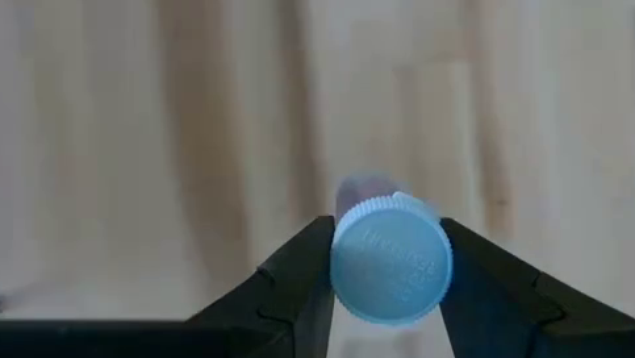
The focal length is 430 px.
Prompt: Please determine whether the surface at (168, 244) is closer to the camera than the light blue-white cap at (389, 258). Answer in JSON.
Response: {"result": false}

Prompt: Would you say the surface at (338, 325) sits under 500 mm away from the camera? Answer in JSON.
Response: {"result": true}

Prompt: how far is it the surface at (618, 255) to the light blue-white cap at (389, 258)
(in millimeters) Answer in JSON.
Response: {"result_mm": 210}

